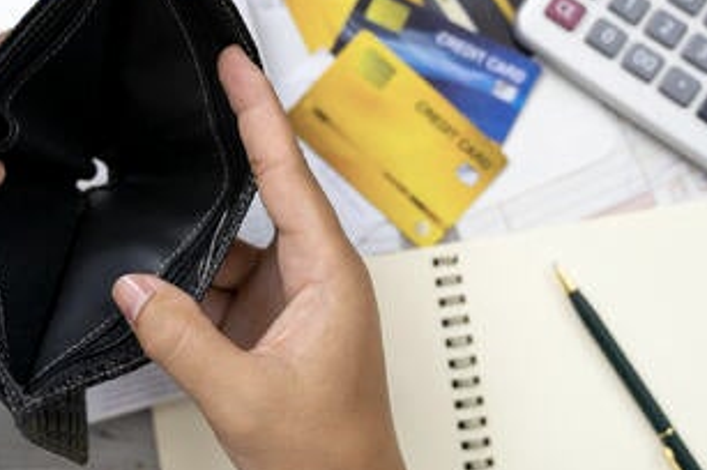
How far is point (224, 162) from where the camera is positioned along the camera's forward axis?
0.51 metres

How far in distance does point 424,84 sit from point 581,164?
10cm

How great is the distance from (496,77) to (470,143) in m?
0.04

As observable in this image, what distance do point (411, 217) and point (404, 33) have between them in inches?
4.1

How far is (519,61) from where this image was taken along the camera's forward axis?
65 cm

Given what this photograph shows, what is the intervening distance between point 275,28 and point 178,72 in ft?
0.55

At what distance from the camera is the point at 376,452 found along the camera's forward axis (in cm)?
52

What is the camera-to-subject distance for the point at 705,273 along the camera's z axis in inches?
25.1

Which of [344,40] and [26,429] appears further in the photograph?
[344,40]

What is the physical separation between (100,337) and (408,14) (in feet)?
0.86

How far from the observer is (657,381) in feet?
2.08

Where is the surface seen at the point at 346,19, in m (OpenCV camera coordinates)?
(0.00, -0.12, 0.66)

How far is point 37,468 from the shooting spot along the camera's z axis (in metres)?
0.64

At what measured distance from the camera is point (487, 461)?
0.63m

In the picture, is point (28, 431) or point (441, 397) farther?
point (441, 397)

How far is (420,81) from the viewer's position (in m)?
0.65

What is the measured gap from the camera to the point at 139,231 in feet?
1.76

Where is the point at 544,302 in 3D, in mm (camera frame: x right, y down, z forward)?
(103, 37, 637)

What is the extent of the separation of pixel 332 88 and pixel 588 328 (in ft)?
0.63

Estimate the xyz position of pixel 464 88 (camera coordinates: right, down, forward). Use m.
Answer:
(0.06, -0.08, 0.65)

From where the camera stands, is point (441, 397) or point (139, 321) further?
point (441, 397)
